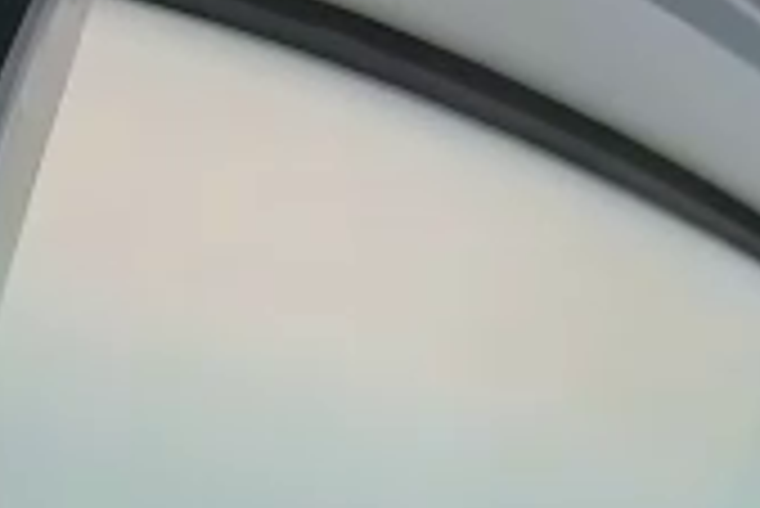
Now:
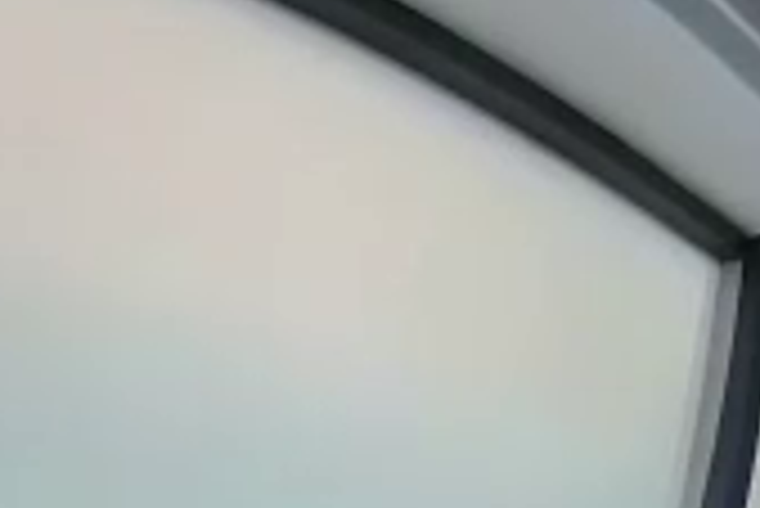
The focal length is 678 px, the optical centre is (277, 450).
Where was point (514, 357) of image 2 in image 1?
[605, 398]
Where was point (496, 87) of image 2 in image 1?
[571, 135]
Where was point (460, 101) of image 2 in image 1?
[537, 150]
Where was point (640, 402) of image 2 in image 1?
[732, 433]
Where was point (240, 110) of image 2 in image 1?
[328, 177]
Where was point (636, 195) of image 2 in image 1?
[714, 227]
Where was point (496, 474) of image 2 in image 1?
out of view
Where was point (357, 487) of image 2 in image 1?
out of view
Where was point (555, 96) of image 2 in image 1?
[628, 138]
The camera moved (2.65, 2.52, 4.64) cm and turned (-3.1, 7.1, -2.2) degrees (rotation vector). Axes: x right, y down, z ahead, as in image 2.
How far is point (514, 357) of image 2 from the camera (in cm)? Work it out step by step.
Match in image 1: (605, 398)
Lens distortion: too large to triangulate
Estimated depth ≈ 111.0 cm
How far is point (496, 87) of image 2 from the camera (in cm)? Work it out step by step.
Match in image 1: (571, 135)
Lens distortion: too large to triangulate
Estimated depth ≈ 101.5 cm
